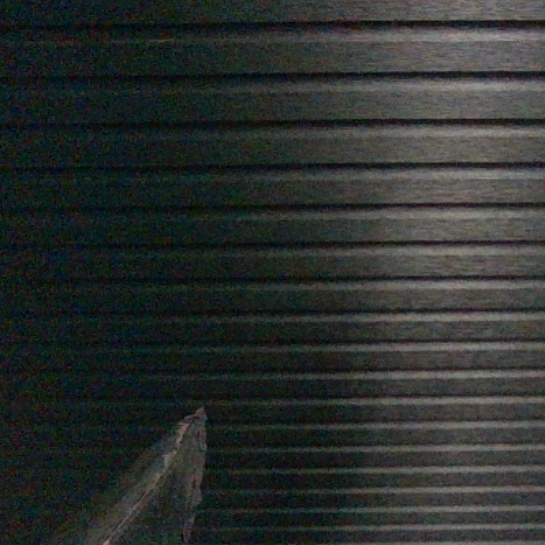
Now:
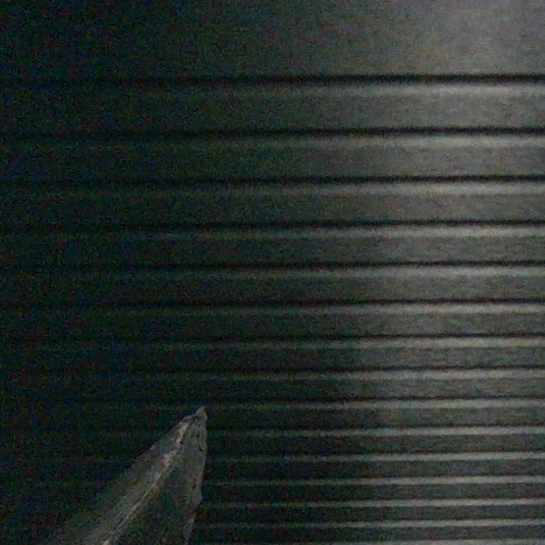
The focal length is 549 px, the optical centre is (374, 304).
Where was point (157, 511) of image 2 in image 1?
on the gripper
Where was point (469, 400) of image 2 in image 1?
[467, 370]
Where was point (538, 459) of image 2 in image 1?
[534, 428]
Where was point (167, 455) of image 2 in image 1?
on the gripper
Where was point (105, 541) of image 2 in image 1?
on the gripper
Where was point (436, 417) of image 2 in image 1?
[437, 386]
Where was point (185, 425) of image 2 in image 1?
on the gripper
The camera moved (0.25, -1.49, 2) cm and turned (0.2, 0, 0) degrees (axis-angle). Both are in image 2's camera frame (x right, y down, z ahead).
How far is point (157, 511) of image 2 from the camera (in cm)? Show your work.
In image 1: it moves with the camera, so can't triangulate
Depth by eye ≈ 7.9 cm
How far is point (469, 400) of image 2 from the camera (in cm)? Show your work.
In image 1: (467, 370)
Lens distortion: small
Without the rotation = (467, 370) rotated by (-0.2, 0, 0) degrees = (467, 372)
Disparity in y = 372 - 400 = -28 px
Pixels from centre = 372 - 304 = 68 px
Depth = (focal length × move down - pixels from centre × move ahead) / disparity = (549 × (-1.49) - 68 × 2) / (-28) = (-818.01 - 136) / (-28) = -954.01 / (-28) = 34.1 cm
